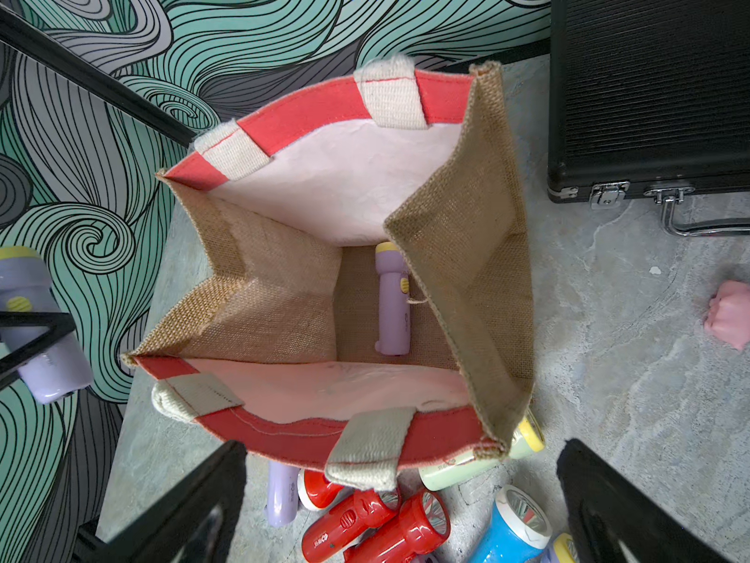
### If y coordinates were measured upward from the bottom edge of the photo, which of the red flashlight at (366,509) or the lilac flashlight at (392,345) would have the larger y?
the lilac flashlight

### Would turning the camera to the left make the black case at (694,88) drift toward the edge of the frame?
yes

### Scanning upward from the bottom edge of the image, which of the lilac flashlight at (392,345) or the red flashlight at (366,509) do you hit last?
the lilac flashlight

